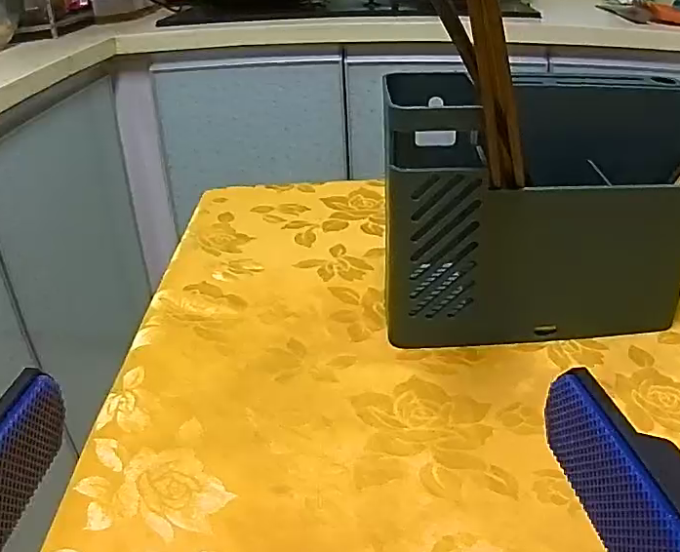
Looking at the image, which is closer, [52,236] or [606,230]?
[606,230]

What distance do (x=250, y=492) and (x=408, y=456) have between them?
0.085 meters

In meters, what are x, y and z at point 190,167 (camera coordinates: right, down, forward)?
(-0.288, -0.208, 1.125)

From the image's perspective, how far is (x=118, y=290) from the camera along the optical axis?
3.704 ft

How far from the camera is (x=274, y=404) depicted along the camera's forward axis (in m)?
0.351

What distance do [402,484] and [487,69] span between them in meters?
0.209

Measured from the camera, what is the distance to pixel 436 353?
0.386m

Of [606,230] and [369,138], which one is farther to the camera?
[369,138]

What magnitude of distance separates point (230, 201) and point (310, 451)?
1.108 ft

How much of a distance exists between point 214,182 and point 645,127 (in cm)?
90.9

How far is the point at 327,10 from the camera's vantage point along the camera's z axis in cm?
103.3

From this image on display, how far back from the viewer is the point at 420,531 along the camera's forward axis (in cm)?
27.1

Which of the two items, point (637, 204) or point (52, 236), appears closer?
point (637, 204)

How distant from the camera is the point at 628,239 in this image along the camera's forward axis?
13.50 inches

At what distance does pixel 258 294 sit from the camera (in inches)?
17.85

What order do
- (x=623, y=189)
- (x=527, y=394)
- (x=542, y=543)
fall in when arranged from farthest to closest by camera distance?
(x=527, y=394)
(x=623, y=189)
(x=542, y=543)

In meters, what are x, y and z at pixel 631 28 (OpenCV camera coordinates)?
(0.519, -0.415, 0.900)

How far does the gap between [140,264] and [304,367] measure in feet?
3.067

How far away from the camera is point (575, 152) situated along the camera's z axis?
0.359 meters

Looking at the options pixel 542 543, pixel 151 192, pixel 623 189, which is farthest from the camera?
pixel 151 192

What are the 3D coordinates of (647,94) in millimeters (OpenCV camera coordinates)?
(197, -110, 335)

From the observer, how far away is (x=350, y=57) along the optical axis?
3.222 ft

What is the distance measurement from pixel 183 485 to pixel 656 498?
0.877ft
